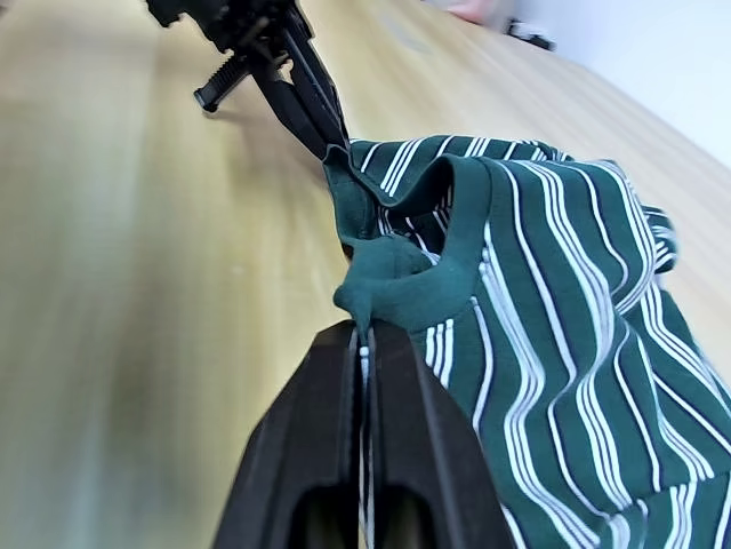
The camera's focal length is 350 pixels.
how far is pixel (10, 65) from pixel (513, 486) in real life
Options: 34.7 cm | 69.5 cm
34.7 cm

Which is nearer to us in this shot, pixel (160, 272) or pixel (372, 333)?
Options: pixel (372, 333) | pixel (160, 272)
pixel (372, 333)

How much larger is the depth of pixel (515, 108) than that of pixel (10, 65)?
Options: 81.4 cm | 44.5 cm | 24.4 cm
24.4 cm

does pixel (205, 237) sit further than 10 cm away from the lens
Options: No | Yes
Yes

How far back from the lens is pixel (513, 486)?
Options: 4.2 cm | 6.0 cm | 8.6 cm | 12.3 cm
12.3 cm

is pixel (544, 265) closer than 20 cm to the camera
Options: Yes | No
Yes

